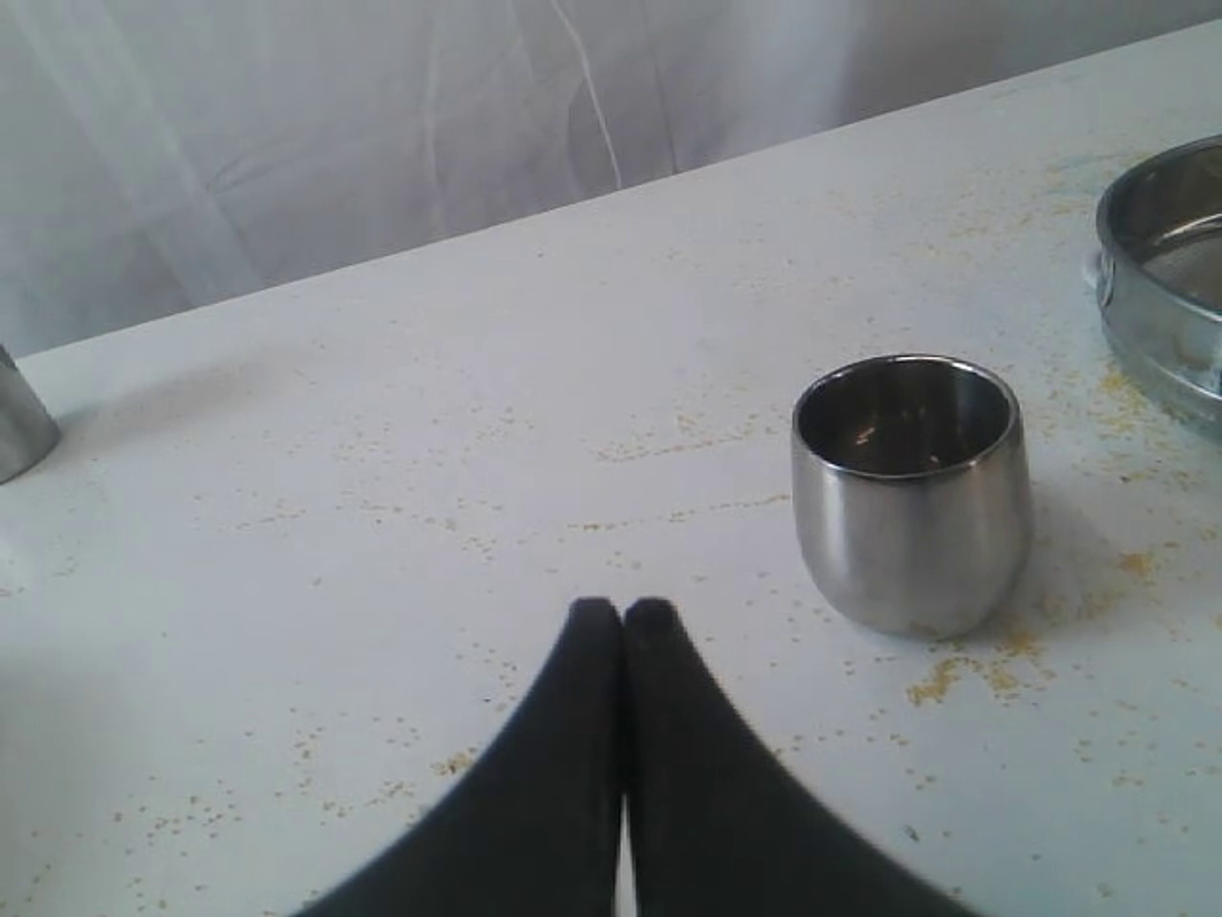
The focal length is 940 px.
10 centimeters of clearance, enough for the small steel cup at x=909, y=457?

Yes

